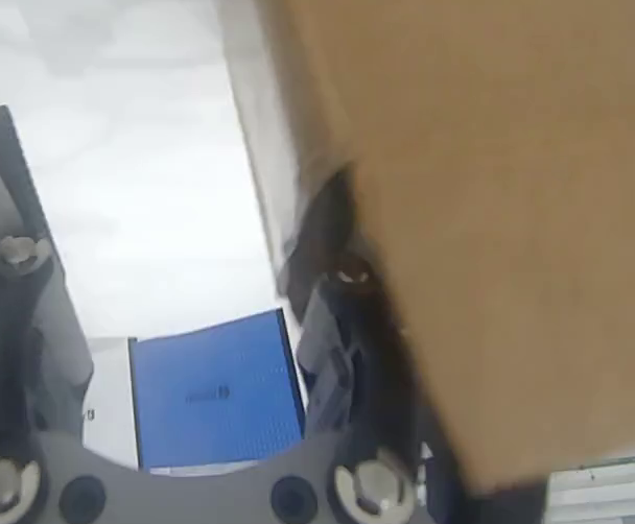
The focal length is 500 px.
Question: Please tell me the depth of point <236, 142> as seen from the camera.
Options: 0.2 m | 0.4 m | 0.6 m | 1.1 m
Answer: 0.2 m

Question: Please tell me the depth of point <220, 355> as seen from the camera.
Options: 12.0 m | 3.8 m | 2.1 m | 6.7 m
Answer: 3.8 m

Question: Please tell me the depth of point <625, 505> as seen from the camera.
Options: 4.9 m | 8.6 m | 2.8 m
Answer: 4.9 m

